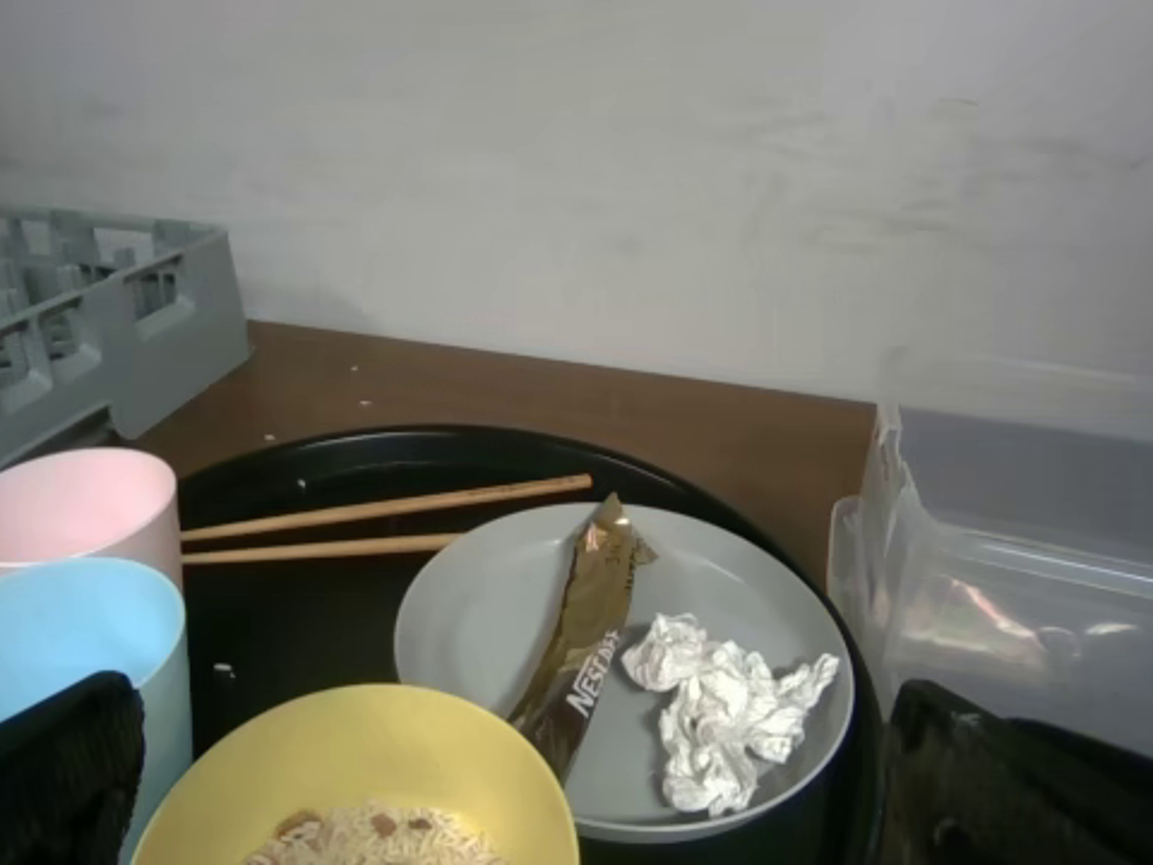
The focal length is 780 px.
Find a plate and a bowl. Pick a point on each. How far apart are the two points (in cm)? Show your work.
Plate: at (472, 635), depth ~ 34.8 cm
Bowl: at (378, 782), depth ~ 26.1 cm
Gap across the image ~ 3.8 cm
Depth gap = 34.8 - 26.1 = 8.7 cm
Straight-line distance = sqrt(gap across the image**2 + depth gap**2) = sqrt(3.8**2 + 8.7**2) = 9.5 cm
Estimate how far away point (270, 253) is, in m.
0.671
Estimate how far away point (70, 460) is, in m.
0.312
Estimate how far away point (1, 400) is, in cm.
41.0
